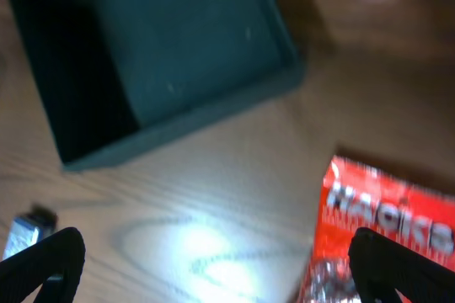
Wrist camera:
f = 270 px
Should the end effector go left or right so it's aligned with the red foil snack bag seen at 421,218?
A: right
B: left
=> A: right
How far is the red foil snack bag seen at 421,218 from me, looking through this camera?
A: 111 mm
B: 201 mm
=> B: 201 mm
